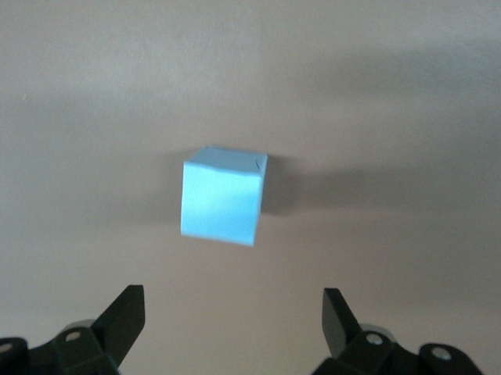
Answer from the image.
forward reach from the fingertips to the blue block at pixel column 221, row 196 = 62 millimetres.
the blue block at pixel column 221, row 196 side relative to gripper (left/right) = Left.
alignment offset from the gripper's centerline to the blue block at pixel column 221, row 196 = Left: 12 millimetres, up: 53 millimetres.
